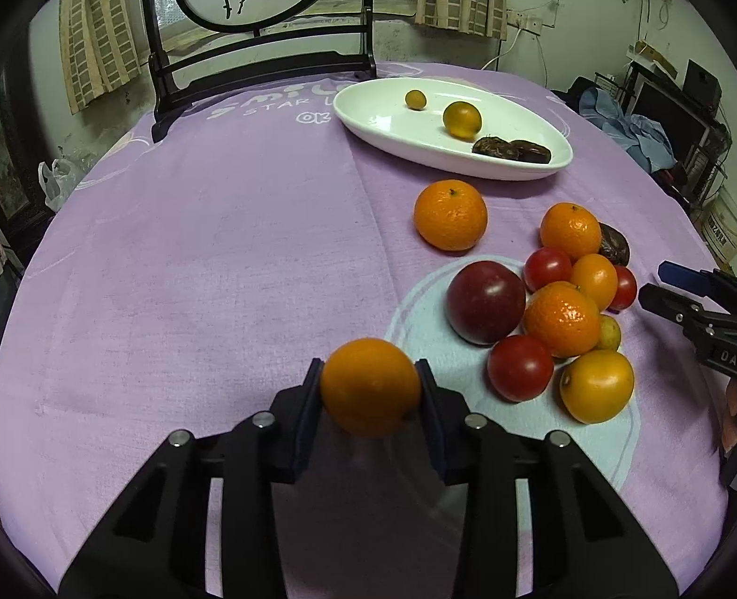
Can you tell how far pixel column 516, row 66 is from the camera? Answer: 789 millimetres
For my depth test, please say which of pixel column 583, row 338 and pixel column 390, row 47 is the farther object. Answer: Pixel column 390, row 47
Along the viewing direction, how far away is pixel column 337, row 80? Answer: 360 millimetres
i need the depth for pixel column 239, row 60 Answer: 668 millimetres
